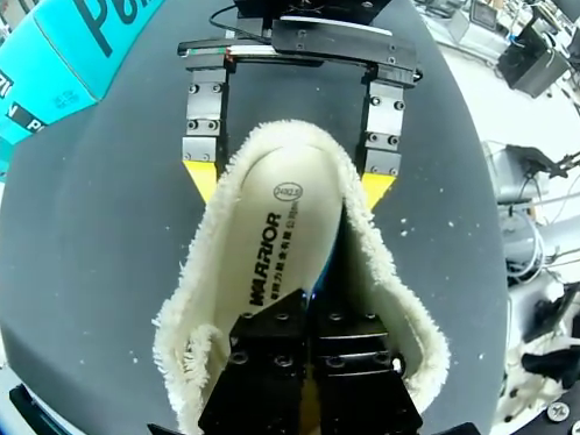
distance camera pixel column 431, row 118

Roughly 18.6 centimetres.

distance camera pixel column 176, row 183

Roughly 17.5 centimetres.

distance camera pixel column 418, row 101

Roughly 19.1 centimetres.

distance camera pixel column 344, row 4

Roughly 8.0 centimetres.

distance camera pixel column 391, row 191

Roughly 17.0 centimetres.

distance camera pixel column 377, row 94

Roughly 11.0 centimetres.

